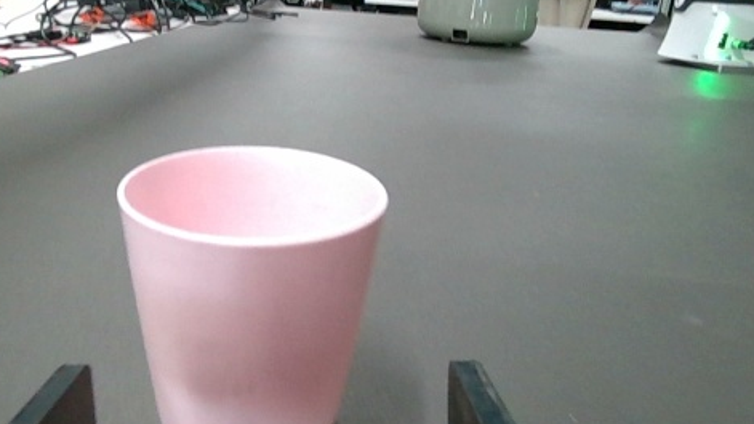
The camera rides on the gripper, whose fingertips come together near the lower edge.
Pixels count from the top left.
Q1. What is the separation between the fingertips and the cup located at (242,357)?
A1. 1.8 cm.

